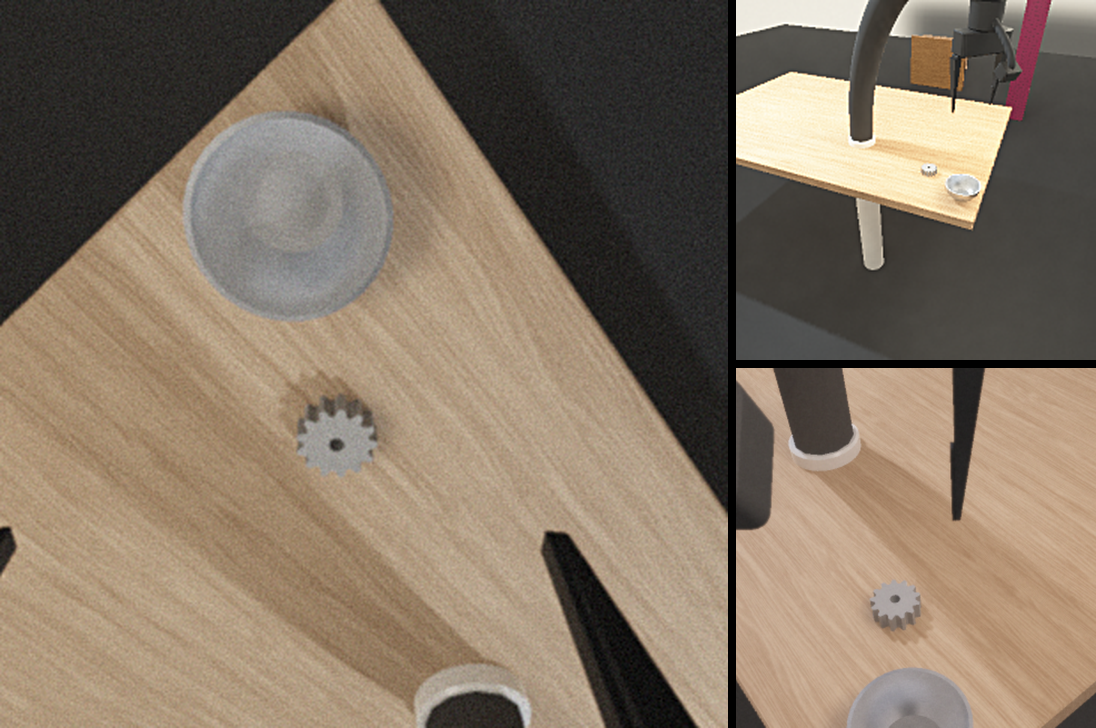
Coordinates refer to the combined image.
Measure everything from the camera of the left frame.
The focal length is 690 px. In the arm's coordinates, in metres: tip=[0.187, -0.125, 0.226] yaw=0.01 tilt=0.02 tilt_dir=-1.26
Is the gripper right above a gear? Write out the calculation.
Gear: pixel (337, 436)
Going straight down, the gripper lands at: (314, 189)
Gap right in the picture ≈ 0.012 m
Gap up in the picture ≈ -0.135 m
Picture right, in the arm's axes = (cos(yaw), sin(yaw)) = (cos(0.01), sin(0.01)) = (1.000, 0.010)
Picture up, in the arm's axes = (-sin(yaw), cos(yaw)) = (-0.010, 1.000)
Move = gap right × picture right + gap up × picture up = 0.012 × (1.000, 0.010) + (-0.135) × (-0.010, 1.000) = (0.013, -0.135) m
New position = tip + move = (0.187, -0.125) + (0.013, -0.135) = (0.200, -0.260) m
Distance to move = √(0.013² + (-0.135)²) = 0.136 m
Lined up (within 0.02 m)? 0.136 ≥ 0.02, so no
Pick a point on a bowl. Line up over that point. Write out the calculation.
Bowl: pixel (287, 217)
Going straight down, the gripper lands at: (314, 189)
Gap right in the picture ≈ -0.013 m
Gap up in the picture ≈ -0.013 m
Picture right, in the arm's axes = (cos(yaw), sin(yaw)) = (cos(0.01), sin(0.01)) = (1.000, 0.010)
Picture up, in the arm's axes = (-sin(yaw), cos(yaw)) = (-0.010, 1.000)
Move = gap right × picture right + gap up × picture up = -0.013 × (1.000, 0.010) + (-0.013) × (-0.010, 1.000) = (-0.013, -0.013) m
New position = tip + move = (0.187, -0.125) + (-0.013, -0.013) = (0.174, -0.138) m
Distance to move = √((-0.013)² + (-0.013)²) = 0.018 m
Already lined up (within 0.02 m)? 0.018 < 0.02, so yes
